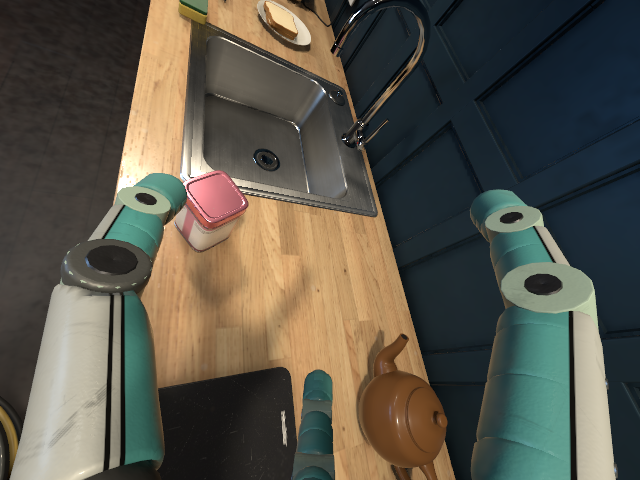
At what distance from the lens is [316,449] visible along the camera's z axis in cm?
11.9

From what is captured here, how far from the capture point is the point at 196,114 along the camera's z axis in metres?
0.57

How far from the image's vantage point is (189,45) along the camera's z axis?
64.9cm

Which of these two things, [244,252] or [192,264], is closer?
[192,264]

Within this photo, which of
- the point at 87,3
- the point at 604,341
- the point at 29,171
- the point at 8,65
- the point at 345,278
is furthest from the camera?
the point at 87,3

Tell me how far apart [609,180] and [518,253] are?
500 millimetres

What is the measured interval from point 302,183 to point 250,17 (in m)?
0.55

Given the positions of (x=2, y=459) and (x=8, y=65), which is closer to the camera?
(x=2, y=459)

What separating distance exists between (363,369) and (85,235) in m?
1.29

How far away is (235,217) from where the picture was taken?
0.41 meters

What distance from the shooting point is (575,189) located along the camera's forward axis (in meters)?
0.42

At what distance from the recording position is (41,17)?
1.44 meters

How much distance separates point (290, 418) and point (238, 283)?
23.1cm

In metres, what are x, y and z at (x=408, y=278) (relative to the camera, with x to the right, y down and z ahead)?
(0.235, 0.102, 0.698)

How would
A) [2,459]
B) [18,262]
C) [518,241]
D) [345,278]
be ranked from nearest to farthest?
[518,241] → [345,278] → [2,459] → [18,262]

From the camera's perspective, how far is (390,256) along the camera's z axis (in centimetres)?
71.4

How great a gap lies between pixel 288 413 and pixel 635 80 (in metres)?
0.72

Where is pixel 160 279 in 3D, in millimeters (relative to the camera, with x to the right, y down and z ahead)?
(-248, 61, 410)

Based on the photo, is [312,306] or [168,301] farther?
[312,306]

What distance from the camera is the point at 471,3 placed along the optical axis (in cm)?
61.4

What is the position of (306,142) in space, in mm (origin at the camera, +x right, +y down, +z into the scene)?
(-49, -352, 950)

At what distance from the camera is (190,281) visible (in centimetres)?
43.1

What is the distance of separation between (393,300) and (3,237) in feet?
4.73
